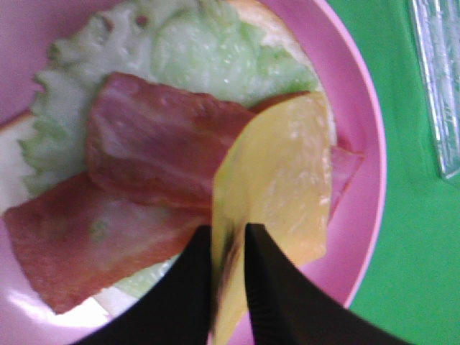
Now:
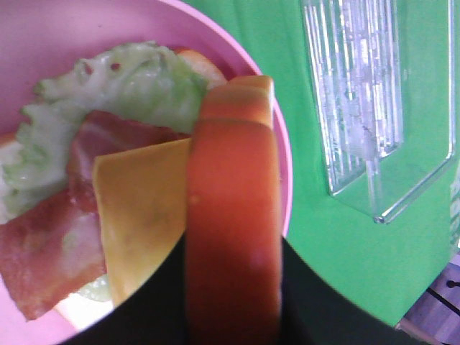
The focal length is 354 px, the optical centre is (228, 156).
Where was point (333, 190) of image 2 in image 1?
[445, 172]
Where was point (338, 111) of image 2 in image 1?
[451, 67]
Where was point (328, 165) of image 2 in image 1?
[438, 140]
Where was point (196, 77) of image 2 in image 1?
[247, 29]
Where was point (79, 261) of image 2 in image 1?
[113, 252]
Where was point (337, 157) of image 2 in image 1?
[451, 129]
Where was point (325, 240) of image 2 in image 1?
[435, 235]
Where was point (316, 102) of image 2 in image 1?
[420, 57]
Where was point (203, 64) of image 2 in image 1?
[257, 11]
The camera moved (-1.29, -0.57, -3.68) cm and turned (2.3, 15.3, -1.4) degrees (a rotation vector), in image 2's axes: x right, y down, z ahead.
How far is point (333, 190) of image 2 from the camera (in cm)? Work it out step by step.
In image 1: (445, 172)
Lens distortion: small
With the camera's turn undone = (445, 172) rotated by (-2.3, -15.3, 1.4) degrees = (331, 187)
Parallax in y = 187 - 190 = -3 px, too small to triangulate
Estimated depth ≈ 30.5 cm
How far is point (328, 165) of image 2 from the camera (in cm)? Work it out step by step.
In image 1: (438, 140)
Lens distortion: small
With the camera's turn undone = (438, 140) rotated by (-2.3, -15.3, 1.4) degrees = (325, 159)
Parallax in y = 159 - 165 = -6 px, too small to triangulate
Estimated depth ≈ 29.4 cm
